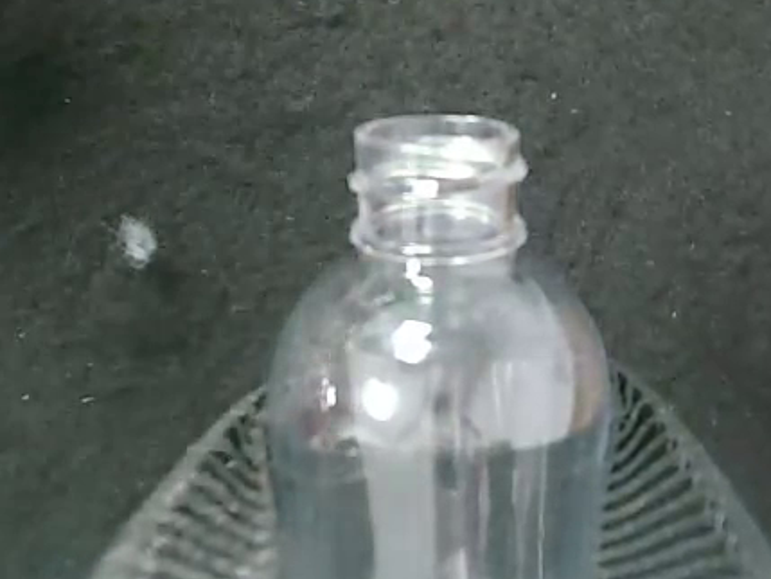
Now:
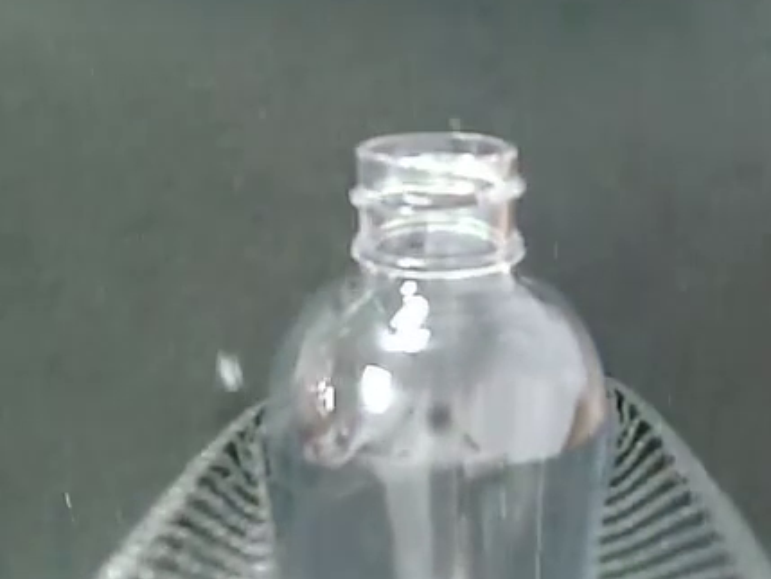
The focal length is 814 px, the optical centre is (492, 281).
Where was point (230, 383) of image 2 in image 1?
[139, 250]
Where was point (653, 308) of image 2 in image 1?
[668, 153]
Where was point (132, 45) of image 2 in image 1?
out of view
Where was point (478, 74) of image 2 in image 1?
out of view
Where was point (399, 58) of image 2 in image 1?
out of view
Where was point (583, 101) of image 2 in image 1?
out of view
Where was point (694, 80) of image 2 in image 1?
out of view
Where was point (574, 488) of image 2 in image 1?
moved
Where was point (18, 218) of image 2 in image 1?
out of view
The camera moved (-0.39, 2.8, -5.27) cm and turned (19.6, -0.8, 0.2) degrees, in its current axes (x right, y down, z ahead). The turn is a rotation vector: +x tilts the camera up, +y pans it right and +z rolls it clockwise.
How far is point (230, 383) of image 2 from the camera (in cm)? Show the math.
Same point in image 1: (139, 250)
Lens distortion: small
With the camera's turn undone = (139, 250) rotated by (-19.6, 0.8, -0.2) degrees = (137, 537)
Parallax in y = 537 - 383 = 154 px
Pixels from centre = 537 - 281 = 256 px
Depth = (focal length * move down - pixels from centre * move ahead) / parallax = (814 * 2.8 - 256 * (-5.27)) / 154 = (2279.2 - (-1349.12)) / 154 = 3628.32 / 154 = 23.6 cm
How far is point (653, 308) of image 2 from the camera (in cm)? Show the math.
Same point in image 1: (668, 153)
Lens distortion: small
With the camera's turn undone = (668, 153) rotated by (-19.6, 0.8, -0.2) degrees = (681, 434)
Parallax in y = 434 - 308 = 126 px
Pixels from centre = 434 - 281 = 153 px
Depth = (focal length * move down - pixels from centre * move ahead) / parallax = (814 * 2.8 - 153 * (-5.27)) / 126 = (2279.2 - (-806.31)) / 126 = 3085.51 / 126 = 24.5 cm
